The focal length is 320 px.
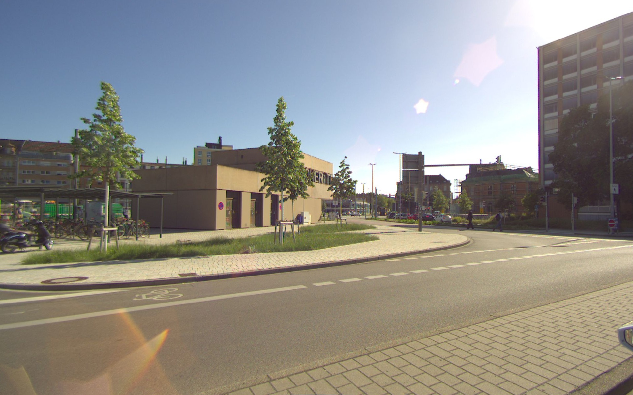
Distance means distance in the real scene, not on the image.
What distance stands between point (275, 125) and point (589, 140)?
5028cm

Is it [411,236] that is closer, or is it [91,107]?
[91,107]

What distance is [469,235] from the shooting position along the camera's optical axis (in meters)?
19.8

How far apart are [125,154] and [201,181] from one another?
12480 millimetres

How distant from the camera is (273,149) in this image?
1387 centimetres

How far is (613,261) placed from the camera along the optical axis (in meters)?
8.99

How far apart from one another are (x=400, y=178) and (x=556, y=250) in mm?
15348

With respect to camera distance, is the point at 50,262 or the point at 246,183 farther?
the point at 246,183

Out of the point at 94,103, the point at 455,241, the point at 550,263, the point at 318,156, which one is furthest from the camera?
the point at 318,156

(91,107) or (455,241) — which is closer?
(91,107)

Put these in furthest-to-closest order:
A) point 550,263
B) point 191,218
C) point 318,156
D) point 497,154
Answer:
1. point 318,156
2. point 497,154
3. point 191,218
4. point 550,263

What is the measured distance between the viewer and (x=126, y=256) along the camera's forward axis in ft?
34.1

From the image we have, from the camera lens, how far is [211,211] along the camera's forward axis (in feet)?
76.2

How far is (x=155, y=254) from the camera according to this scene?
10.7m

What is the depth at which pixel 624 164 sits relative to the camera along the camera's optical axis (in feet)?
127

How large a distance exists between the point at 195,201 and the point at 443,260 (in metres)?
19.4

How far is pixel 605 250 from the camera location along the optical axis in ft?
37.0

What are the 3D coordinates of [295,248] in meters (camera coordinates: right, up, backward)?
(-0.88, -1.73, -12.12)

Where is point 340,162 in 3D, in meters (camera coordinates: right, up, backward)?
(1.75, 2.92, -26.48)

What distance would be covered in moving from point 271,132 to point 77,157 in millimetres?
6909

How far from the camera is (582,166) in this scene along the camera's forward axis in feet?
139

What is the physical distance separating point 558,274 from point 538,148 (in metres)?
80.6

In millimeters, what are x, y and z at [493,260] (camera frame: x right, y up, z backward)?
(4953, -1648, -9215)
